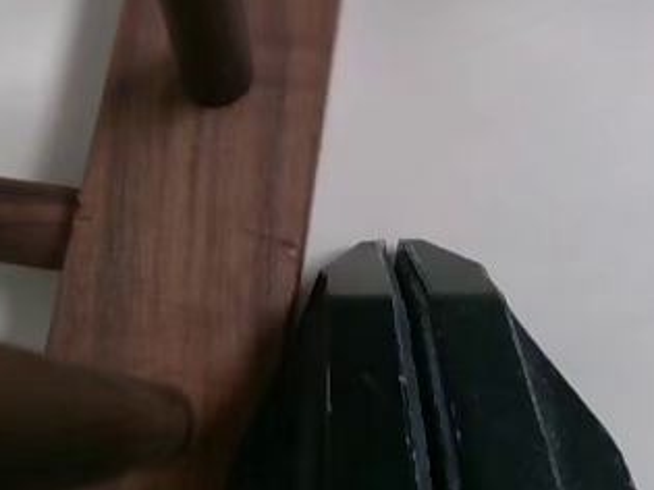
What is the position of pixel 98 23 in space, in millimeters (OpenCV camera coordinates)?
(-31, -30, 107)

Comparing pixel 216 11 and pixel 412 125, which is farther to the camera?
pixel 412 125

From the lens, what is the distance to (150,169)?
92 mm

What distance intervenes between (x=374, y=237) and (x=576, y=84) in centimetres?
3.4

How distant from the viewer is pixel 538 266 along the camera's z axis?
0.101m

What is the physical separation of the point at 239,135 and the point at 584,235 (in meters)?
0.044

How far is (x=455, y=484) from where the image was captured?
61mm

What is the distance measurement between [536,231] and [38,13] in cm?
7.1

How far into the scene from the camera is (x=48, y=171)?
102 mm

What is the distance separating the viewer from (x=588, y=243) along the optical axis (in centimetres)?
10.2

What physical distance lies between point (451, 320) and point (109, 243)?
3.9cm

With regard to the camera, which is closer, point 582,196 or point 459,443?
point 459,443

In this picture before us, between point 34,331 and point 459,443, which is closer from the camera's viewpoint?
point 459,443

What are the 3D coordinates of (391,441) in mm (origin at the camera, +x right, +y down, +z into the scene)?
(5, 15, 64)

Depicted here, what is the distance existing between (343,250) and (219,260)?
0.056ft

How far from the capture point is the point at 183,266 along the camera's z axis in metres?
0.090

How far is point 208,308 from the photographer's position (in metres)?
0.089

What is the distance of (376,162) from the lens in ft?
0.341

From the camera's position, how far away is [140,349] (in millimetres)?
88

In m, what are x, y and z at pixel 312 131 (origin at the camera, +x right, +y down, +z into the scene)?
(-0.002, -0.013, 0.095)
